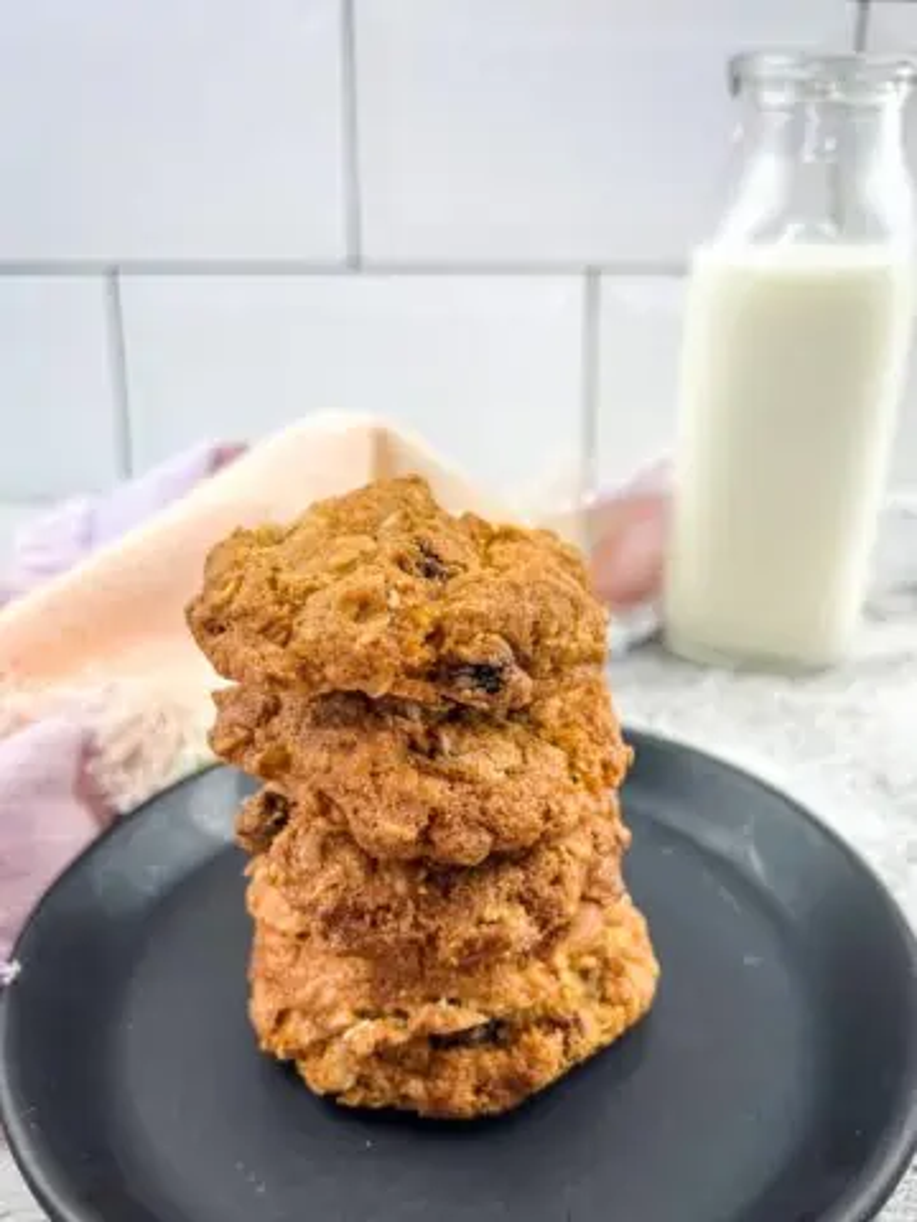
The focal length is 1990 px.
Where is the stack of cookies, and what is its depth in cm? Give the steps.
Pixel: (424, 800)
Edge pixels: (368, 490), (485, 1111)
Size in pixels = sqrt((485 - 368)**2 + (1111 - 490)**2) = 632 px
Actual size ~ 11.0 cm
Depth = focal length * actual size / size in pixels = 1990 * 11.0 / 632 = 34.6 cm
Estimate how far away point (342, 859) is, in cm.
34.4
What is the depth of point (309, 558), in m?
0.35
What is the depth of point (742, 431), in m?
0.50
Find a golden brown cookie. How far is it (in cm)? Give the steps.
Pixel: (398, 604)
Edge pixels: (199, 594), (602, 609)
Size in pixels = sqrt((602 - 199)**2 + (609 - 594)**2) = 403 px
Actual size ~ 6.9 cm
Depth = focal length * actual size / size in pixels = 1990 * 6.9 / 403 = 34.1 cm
